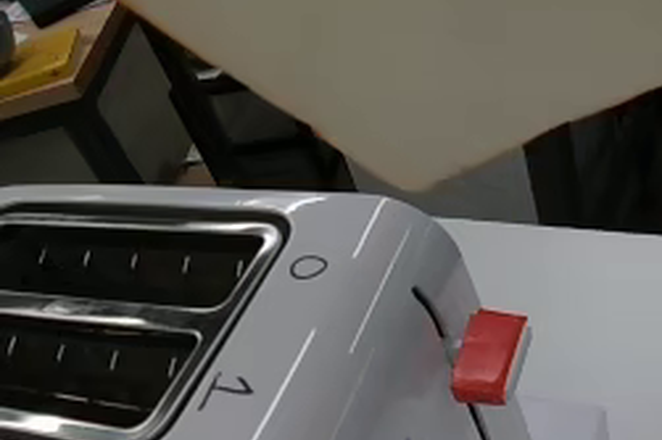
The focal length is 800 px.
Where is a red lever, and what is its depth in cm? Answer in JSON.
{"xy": [491, 357], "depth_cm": 27.9}
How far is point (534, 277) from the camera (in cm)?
56.5
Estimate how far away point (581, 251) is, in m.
0.57
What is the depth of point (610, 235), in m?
0.58
